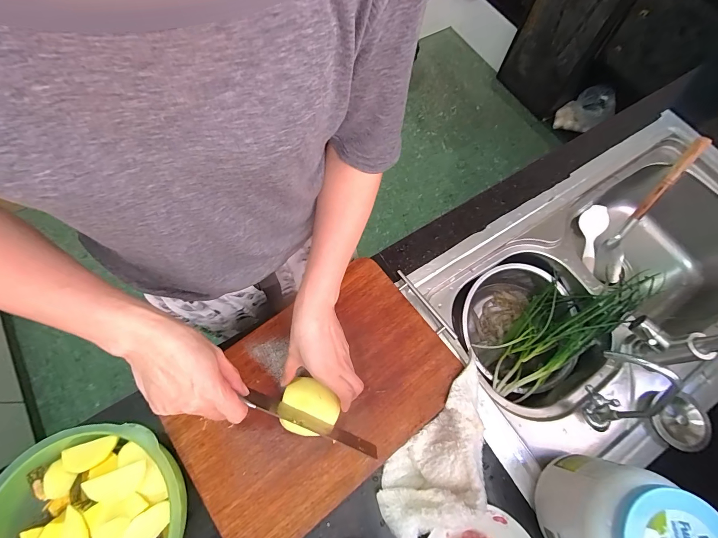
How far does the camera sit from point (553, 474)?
1.544 feet

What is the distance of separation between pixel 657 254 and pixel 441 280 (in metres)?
0.672

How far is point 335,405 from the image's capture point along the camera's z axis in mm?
455

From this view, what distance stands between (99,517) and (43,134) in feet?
1.474

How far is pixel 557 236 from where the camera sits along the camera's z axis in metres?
0.665

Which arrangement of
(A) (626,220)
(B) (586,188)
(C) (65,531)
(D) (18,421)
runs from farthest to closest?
1. (D) (18,421)
2. (A) (626,220)
3. (B) (586,188)
4. (C) (65,531)

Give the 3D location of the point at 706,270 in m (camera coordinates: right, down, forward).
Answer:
(0.802, 0.003, 0.769)

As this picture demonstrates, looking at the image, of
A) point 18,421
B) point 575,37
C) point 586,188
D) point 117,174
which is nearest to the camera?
point 117,174

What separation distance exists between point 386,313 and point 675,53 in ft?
4.699

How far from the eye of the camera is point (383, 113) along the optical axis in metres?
0.313

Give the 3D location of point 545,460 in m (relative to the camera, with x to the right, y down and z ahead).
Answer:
(0.284, 0.292, 0.508)

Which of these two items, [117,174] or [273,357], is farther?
[273,357]

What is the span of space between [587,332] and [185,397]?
672 mm

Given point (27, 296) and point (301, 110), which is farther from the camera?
point (27, 296)

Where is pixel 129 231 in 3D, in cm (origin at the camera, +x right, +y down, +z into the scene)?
(-18.6, -3.1, 27.1)

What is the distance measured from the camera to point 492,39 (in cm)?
166.8

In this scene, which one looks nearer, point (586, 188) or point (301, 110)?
point (301, 110)

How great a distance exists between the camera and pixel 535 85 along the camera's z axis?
149.0 centimetres

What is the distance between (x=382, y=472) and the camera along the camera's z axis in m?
0.487

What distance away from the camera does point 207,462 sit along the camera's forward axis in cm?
45.7

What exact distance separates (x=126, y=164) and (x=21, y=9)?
3.32 inches

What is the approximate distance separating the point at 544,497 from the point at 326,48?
59.6 centimetres

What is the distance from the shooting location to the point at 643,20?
1.153m
